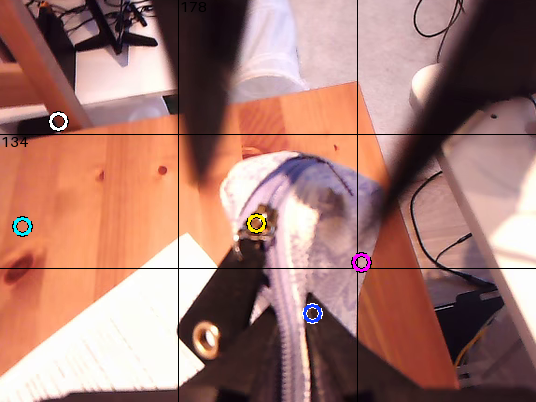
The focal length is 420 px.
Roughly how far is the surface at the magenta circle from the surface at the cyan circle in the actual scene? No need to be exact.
375 mm.
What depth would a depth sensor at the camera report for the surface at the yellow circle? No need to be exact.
118 mm.
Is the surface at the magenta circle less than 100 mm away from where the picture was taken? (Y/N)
N.
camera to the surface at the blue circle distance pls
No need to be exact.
113 mm.
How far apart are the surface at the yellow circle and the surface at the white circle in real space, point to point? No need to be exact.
513 mm.
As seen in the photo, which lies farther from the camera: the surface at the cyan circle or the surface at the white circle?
The surface at the white circle.
